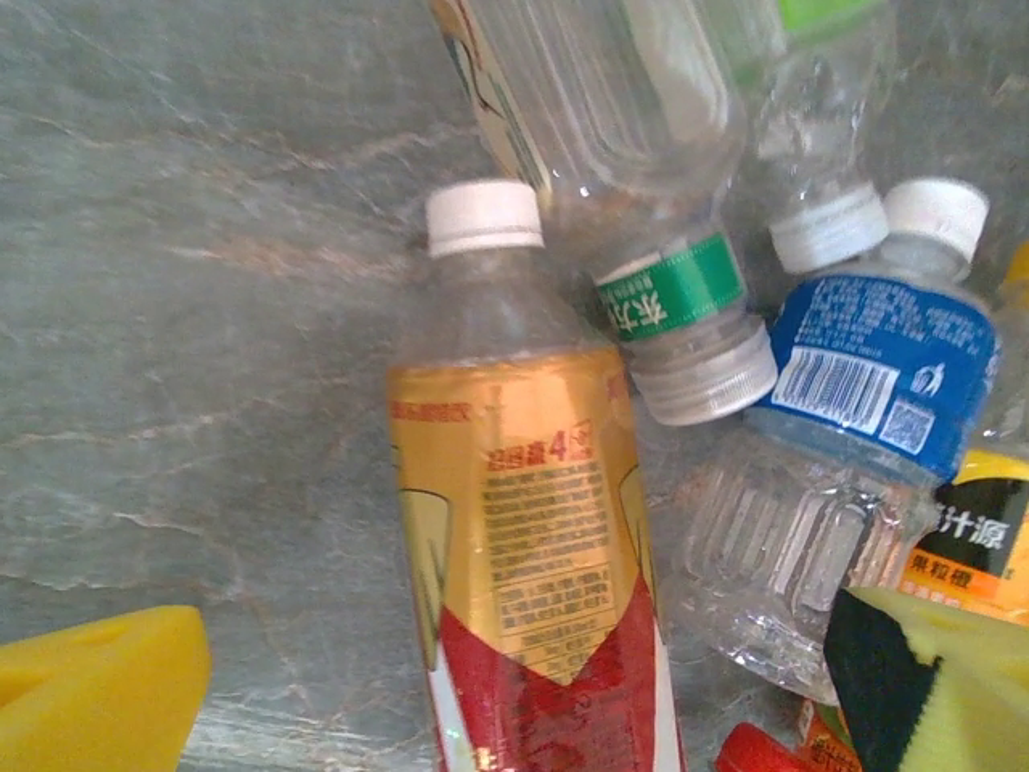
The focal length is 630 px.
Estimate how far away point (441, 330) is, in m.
0.15
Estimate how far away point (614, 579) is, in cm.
15.3
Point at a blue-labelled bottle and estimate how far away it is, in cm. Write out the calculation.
Position in the image: (812, 505)
Edge pixels: (740, 664), (967, 187)
Apparent span = sqrt((967 - 740)^2 + (664 - 187)^2) = 528 px
Physical span ≈ 16.0 cm
Depth = focal length * physical span / apparent span = 630 * 16.0 / 528 = 19.1 cm
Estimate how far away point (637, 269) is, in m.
0.17
